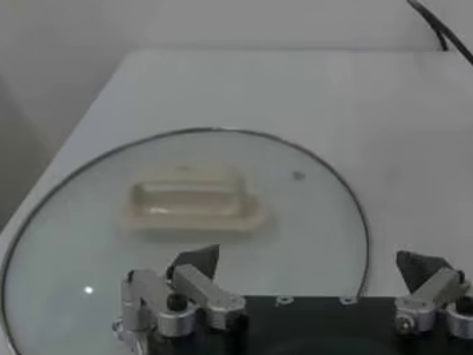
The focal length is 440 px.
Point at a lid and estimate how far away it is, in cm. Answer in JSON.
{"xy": [299, 255], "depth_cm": 33.0}
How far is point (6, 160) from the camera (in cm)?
73.2
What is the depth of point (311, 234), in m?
0.346
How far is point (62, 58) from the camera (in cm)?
62.2
